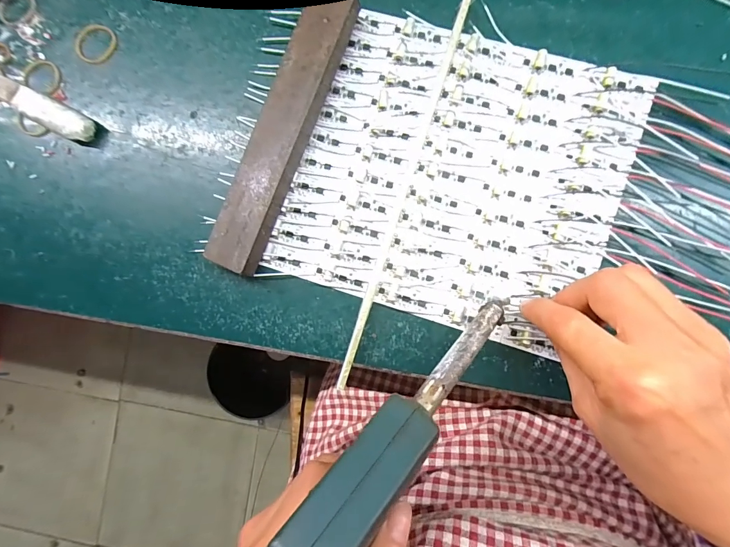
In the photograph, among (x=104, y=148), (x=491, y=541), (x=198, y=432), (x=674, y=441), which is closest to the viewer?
(x=674, y=441)

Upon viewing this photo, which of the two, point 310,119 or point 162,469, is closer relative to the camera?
point 310,119

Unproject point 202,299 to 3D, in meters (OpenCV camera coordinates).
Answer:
(-0.117, 0.019, 0.264)

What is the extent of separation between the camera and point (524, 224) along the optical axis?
0.818 feet

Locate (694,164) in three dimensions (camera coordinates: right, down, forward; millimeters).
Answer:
(216, -72, 243)

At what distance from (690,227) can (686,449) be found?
6.19 inches

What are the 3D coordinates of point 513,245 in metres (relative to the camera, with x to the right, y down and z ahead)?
(0.100, -0.019, 0.249)

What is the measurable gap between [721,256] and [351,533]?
27.7 cm

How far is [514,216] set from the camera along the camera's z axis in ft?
0.821

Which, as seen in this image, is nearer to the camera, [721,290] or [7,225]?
[721,290]

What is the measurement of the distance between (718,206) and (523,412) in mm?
197

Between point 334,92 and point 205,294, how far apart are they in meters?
0.170

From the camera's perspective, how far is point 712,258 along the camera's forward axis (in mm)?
241

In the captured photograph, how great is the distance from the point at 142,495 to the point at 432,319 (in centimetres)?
115.3

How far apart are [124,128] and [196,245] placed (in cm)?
10.2

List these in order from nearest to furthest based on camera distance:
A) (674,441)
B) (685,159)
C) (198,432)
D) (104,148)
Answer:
(674,441), (685,159), (104,148), (198,432)

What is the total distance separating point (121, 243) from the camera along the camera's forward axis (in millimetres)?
267

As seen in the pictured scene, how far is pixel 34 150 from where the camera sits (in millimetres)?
267

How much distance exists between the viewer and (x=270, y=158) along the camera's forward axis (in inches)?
9.55

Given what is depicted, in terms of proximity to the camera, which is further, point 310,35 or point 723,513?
point 310,35

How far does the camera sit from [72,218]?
26.7cm

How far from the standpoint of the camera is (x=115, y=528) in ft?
3.306

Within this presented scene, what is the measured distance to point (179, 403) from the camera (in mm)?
978
